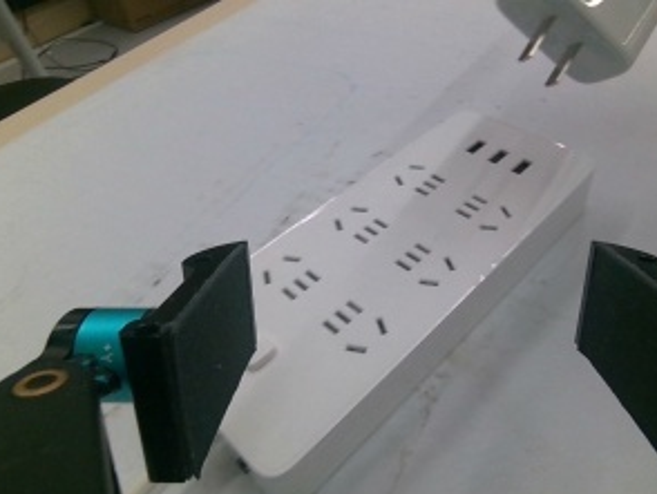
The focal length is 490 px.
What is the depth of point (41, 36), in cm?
218.3
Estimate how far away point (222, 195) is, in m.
0.29
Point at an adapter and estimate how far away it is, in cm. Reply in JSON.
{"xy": [615, 27], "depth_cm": 16.2}
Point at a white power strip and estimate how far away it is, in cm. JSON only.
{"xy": [381, 278], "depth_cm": 20.2}
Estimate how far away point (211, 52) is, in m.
0.44
